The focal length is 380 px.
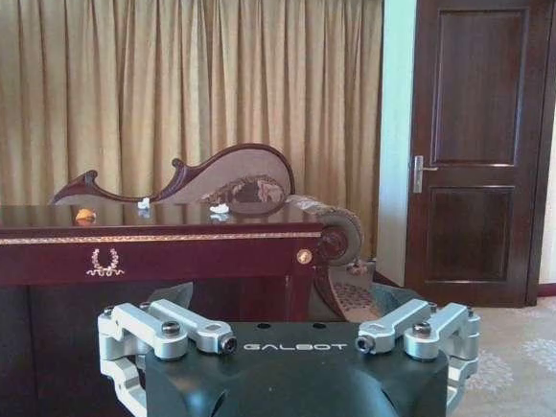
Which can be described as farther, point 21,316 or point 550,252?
point 550,252

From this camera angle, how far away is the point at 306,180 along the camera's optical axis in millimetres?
3280

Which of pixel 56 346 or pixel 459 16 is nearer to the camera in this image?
pixel 56 346

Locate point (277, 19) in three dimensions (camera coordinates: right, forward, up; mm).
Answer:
(-5, 3060, 1559)

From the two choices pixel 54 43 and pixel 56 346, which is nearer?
pixel 56 346

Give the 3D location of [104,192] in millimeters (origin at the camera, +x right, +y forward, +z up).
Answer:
(-1163, 2456, 109)

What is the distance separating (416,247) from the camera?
2502mm

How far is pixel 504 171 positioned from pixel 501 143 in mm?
178

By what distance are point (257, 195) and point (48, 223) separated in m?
1.46

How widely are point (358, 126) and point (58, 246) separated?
9.285ft

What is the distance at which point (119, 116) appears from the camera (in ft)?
9.46

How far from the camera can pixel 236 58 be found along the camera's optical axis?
3.03 m

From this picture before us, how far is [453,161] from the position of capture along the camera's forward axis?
2.42 meters

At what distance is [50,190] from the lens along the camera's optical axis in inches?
113.09

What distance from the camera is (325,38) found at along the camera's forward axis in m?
3.16

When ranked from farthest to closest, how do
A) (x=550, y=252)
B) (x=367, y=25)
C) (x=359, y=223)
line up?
1. (x=367, y=25)
2. (x=550, y=252)
3. (x=359, y=223)

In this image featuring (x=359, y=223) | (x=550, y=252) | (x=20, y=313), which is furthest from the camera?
(x=550, y=252)

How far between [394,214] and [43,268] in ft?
7.45

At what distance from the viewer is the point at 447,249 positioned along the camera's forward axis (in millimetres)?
2499

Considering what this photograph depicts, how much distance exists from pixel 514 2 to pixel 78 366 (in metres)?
3.01

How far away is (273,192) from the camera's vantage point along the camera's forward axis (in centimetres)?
239.1

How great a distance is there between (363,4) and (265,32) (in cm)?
89.9

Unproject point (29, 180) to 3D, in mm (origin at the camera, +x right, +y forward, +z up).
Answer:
(-1935, 2823, 216)
